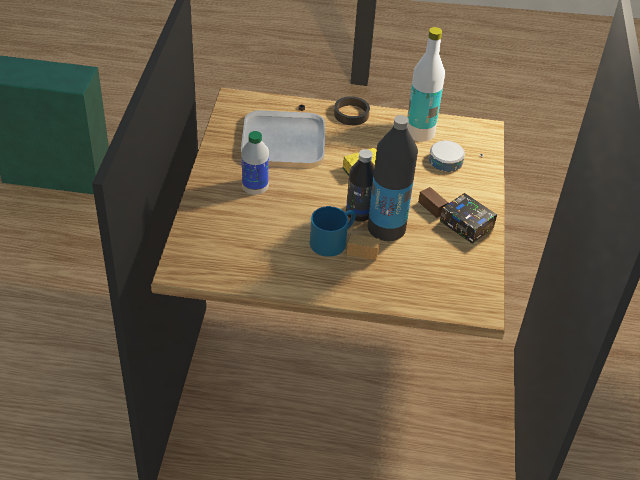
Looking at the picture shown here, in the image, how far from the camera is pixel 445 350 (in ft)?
10.318

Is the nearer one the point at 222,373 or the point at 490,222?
the point at 490,222

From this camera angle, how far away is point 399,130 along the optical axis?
6.561 feet

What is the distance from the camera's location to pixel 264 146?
2.210m

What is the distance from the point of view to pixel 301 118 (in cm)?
248.4

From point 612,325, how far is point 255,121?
103.0 centimetres

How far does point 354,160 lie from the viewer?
232.3 centimetres

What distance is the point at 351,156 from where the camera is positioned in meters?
2.333

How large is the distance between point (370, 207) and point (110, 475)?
3.903 feet

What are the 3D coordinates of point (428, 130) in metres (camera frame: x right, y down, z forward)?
(0.271, -0.274, 2.424)

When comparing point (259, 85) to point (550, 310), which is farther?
point (259, 85)

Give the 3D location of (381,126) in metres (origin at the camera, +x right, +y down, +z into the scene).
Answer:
(0.157, -0.291, 2.482)

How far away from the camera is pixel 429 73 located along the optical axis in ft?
7.573

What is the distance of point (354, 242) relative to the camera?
6.972 ft

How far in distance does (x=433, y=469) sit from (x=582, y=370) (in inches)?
32.57

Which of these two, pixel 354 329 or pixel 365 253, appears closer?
pixel 365 253

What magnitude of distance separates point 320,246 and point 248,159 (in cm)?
26.8

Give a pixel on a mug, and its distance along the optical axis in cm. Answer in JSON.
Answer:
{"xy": [333, 224], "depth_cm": 217.9}
